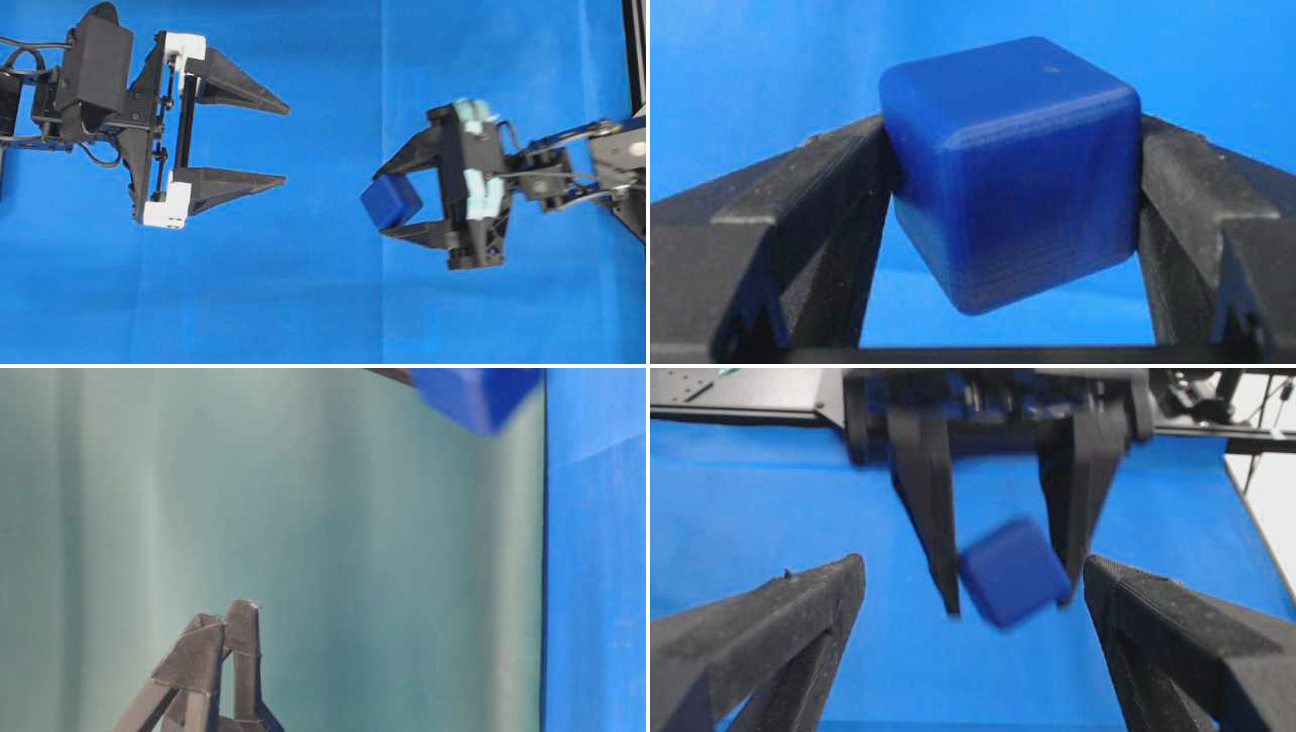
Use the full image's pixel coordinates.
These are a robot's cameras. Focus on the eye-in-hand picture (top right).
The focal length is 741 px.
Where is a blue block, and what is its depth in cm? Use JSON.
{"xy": [1014, 169], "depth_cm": 12.3}
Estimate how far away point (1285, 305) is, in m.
0.078
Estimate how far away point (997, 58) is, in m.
0.149
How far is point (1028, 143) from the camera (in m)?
0.122
